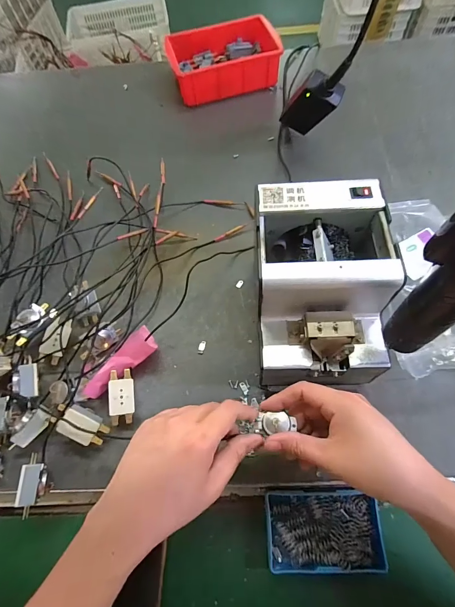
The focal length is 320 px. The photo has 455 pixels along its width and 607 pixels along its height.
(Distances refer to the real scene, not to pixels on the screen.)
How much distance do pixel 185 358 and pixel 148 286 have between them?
11.9 centimetres

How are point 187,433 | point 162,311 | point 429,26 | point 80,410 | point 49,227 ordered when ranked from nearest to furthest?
point 187,433 < point 80,410 < point 162,311 < point 49,227 < point 429,26

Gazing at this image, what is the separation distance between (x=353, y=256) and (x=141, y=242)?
11.06 inches

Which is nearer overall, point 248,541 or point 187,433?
point 187,433

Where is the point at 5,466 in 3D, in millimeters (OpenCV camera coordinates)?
(-247, 181, 356)

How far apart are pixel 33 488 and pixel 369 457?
0.33 metres

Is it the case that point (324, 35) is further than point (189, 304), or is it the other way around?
point (324, 35)

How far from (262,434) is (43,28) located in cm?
242.7

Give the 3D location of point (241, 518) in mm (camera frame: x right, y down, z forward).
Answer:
(16, 238, 355)

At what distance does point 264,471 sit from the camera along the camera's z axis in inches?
14.01

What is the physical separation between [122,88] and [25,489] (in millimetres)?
705

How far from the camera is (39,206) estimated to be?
54.2 centimetres

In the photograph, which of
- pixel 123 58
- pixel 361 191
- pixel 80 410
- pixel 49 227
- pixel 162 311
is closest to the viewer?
pixel 361 191

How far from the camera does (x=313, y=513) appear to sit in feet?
1.10

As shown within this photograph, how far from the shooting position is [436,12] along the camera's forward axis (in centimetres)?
140.0

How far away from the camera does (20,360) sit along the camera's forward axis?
38.5 centimetres

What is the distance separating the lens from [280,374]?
0.38 m

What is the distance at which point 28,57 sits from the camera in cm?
166.6

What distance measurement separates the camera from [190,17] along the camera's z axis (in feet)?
5.31

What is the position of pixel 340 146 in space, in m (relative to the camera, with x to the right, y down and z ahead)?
(0.181, -0.252, 0.515)

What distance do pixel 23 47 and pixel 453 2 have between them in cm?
202.5

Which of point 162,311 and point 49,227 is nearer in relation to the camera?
point 162,311

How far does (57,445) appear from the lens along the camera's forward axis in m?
0.36
